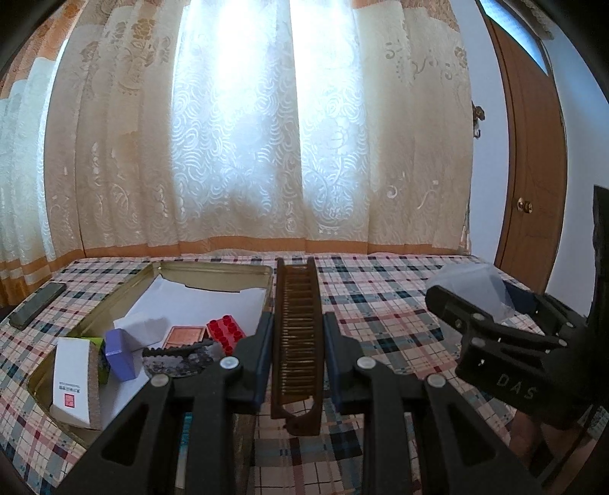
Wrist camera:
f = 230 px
Would you say the red brick at pixel (225, 332) lies more than 400 millimeters from where the camera is? Yes or no? no
How far from the camera would you say the brown comb at pixel (298, 324) is (millimeters)? 110 millimeters from the camera.
how far away is the spot at (423, 297) from the camera in this shot
(in millimeters) The spot at (423, 297) sits about 346 millimeters away.
Is the spot at (287, 458) further back in the scene than the purple block at pixel (120, 352)? Yes or no? no
depth from camera for the spot at (298, 132)
(in millimeters) 403 millimeters.
The spot at (342, 87) is how far from the camera (millimeters)? The camera is 363 millimeters from the spot at (342, 87).
